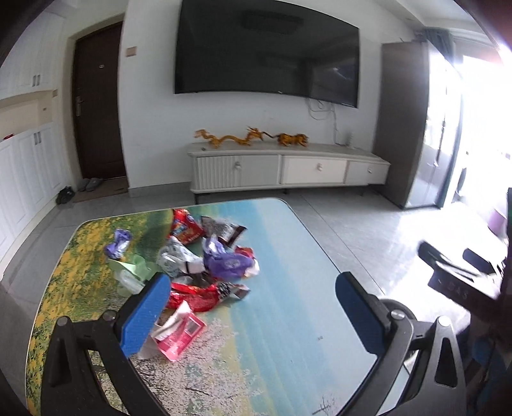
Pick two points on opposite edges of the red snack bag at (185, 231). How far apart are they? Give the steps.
Actual span ≈ 6.2 cm
Opposite edges: (172, 217), (194, 241)
Apparent span = √((194 - 172)² + (241 - 217)²) = 33 px
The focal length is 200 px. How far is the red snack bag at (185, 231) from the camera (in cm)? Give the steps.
Distance = focal length · actual span / apparent span = 200 · 6.2 / 33 = 37.6 cm
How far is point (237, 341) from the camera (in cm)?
21.2
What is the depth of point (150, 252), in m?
0.34
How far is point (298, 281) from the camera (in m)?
0.30
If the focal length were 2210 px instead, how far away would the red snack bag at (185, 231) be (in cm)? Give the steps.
Distance = focal length · actual span / apparent span = 2210 · 6.2 / 33 = 415.2 cm
